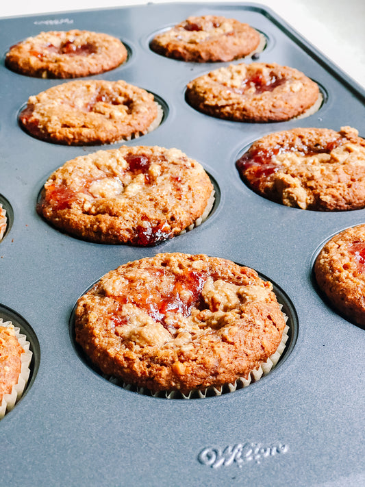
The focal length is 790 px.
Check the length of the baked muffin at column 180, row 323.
~2.8 inches
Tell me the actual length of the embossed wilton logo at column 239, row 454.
~1.1 inches
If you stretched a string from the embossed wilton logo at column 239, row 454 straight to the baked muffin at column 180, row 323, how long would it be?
~2.1 inches
